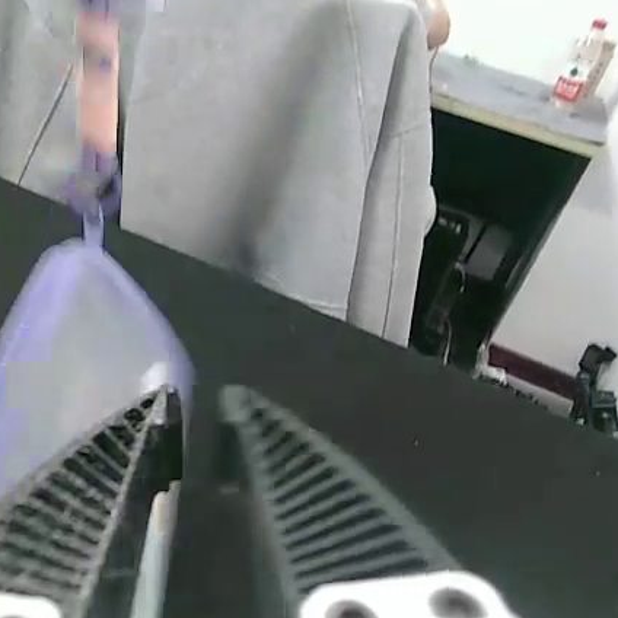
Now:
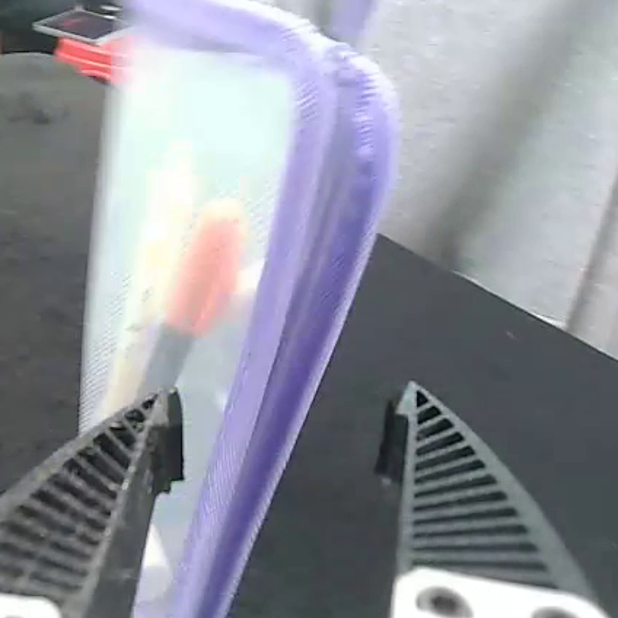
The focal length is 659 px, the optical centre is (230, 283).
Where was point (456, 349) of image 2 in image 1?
[250, 344]
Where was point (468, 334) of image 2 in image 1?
[259, 329]
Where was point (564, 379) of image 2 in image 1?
[339, 355]
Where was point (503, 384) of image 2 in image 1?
[290, 368]
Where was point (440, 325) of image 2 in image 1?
[235, 325]
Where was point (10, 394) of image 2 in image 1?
out of view
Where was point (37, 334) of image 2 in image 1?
out of view
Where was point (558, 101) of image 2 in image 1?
[312, 116]
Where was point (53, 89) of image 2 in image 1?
out of view
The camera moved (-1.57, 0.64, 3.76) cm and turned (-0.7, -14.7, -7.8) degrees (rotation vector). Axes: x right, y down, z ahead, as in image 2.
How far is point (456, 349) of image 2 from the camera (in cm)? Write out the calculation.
Same point in image 1: (250, 344)
Lens distortion: small
Corrected for the turn = (250, 344) rotated by (0.7, 14.7, 7.8) degrees = (415, 352)
Disparity in x = 415 - 456 = -41 px
Pixels from centre = 415 - 230 = 185 px
Depth = (focal length * move right - pixels from centre * move ahead) / disparity = (659 * (-1.57) - 185 * 3.76) / (-41) = (-1034.63 - 695.6) / (-41) = -1730.23 / (-41) = 42.2 cm
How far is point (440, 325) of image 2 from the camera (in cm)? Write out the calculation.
Same point in image 1: (235, 325)
Lens distortion: small
Corrected for the turn = (235, 325) rotated by (0.7, 14.7, 7.8) degrees = (402, 330)
Disparity in x = 402 - 440 = -38 px
Pixels from centre = 402 - 230 = 172 px
Depth = (focal length * move right - pixels from centre * move ahead) / disparity = (659 * (-1.57) - 172 * 3.76) / (-38) = (-1034.63 - 646.72) / (-38) = -1681.35 / (-38) = 44.2 cm
